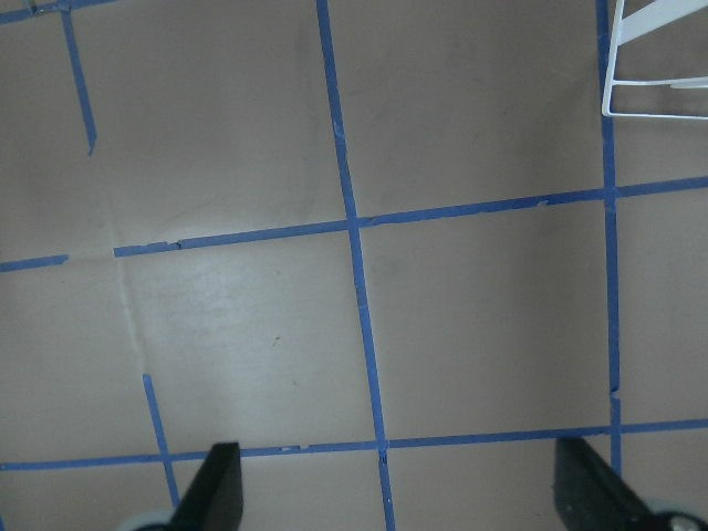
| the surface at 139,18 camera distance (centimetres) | 47.7 |
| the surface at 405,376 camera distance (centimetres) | 52.9 |
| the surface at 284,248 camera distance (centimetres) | 51.2 |
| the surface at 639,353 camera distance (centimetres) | 49.7 |
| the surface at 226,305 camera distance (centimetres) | 53.2 |
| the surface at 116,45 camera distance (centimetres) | 48.5 |
